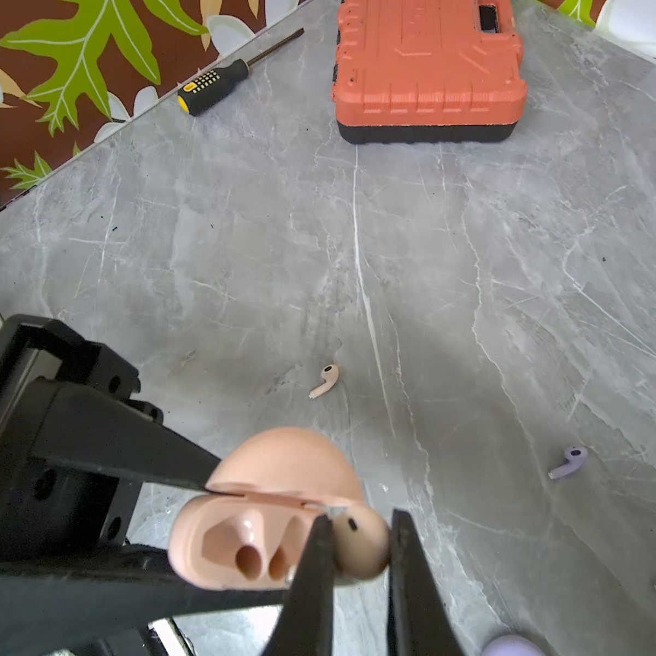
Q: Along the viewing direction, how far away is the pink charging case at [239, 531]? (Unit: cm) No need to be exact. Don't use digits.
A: Ten centimetres
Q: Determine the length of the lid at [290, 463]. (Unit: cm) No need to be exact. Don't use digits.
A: Four centimetres
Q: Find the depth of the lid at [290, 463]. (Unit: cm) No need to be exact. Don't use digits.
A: Ten centimetres
